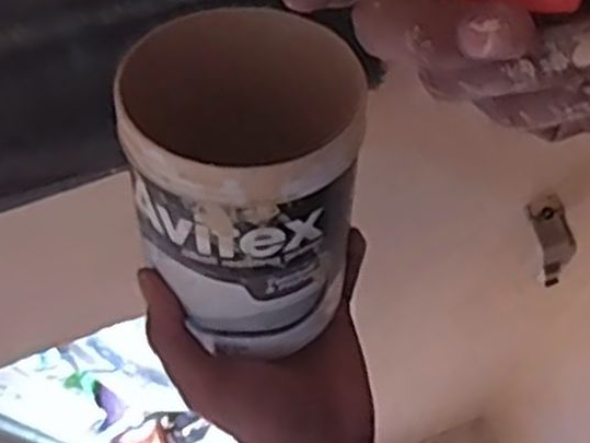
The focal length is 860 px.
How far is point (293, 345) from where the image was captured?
1.441 feet

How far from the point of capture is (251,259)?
37.7 cm

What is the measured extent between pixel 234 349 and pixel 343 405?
0.210 feet

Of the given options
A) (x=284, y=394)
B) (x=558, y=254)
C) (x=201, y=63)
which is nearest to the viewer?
(x=201, y=63)

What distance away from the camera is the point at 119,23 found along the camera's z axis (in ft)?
1.33

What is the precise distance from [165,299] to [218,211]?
0.08m

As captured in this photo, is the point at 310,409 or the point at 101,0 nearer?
the point at 101,0

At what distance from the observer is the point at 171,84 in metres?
0.39

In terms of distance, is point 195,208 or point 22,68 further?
point 22,68

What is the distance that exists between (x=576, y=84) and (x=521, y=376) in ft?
5.62

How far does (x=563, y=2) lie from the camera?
0.18 meters

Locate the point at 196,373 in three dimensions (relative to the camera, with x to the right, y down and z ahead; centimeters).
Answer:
(-4.5, 7.0, 41.8)

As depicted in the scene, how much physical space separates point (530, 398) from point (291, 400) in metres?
1.51

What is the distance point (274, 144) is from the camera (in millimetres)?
408

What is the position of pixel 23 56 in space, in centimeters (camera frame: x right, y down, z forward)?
(-12.5, -7.7, 40.9)

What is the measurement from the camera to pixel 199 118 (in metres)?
0.40

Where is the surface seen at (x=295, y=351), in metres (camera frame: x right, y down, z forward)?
(0.001, 0.065, 0.441)

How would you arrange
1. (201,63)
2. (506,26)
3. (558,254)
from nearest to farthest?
(506,26) → (201,63) → (558,254)

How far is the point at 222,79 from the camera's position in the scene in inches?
15.59

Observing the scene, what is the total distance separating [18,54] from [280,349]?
18.7 centimetres

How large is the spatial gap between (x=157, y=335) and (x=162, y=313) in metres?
0.01

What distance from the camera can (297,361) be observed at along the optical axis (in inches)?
17.41

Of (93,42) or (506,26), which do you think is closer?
(506,26)
